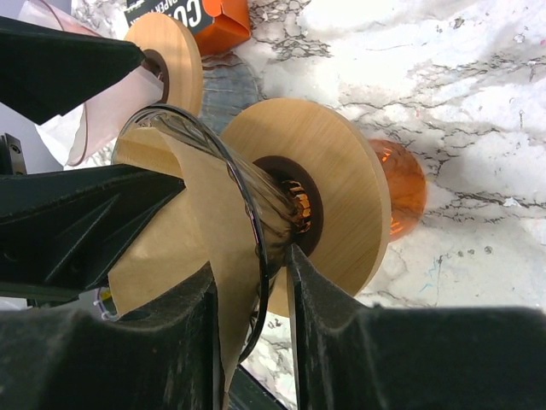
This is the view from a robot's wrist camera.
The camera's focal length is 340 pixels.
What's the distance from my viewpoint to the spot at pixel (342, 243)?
approximately 16.1 centimeters
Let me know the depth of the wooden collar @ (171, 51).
approximately 27.3 centimeters
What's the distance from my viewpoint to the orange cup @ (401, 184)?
approximately 27.2 centimeters
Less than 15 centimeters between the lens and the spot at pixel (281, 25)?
nope
